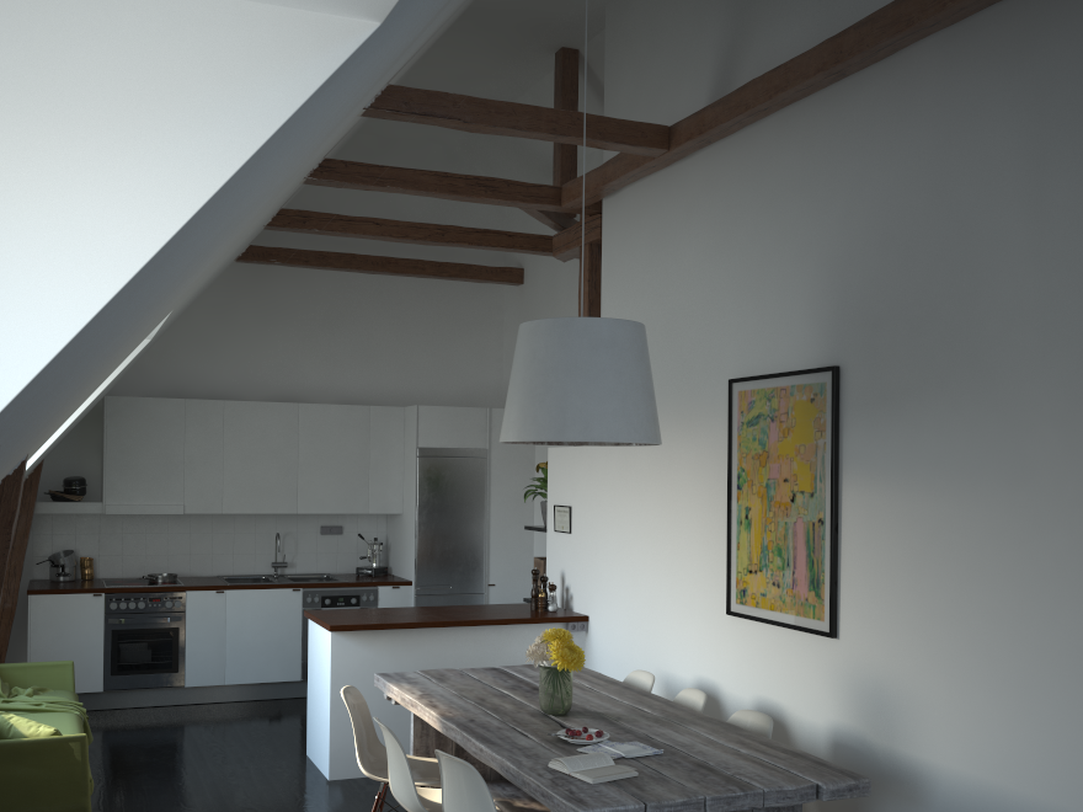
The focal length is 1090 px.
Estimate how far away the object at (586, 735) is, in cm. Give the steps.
Edge pixels: (558, 738), (609, 734)
True size ≈ 19.6 cm
Size in the image = √((609 - 558)² + (738 - 734)²) = 51 px
Depth = focal length · true size / size in the image = 1090 · 19.6 / 51 = 418.9 cm
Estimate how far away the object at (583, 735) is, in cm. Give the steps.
Edge pixels: (558, 736), (607, 733)
True size ≈ 19.2 cm
Size in the image = √((607 - 558)² + (736 - 733)²) = 49 px
Depth = focal length · true size / size in the image = 1090 · 19.2 / 49 = 427.1 cm
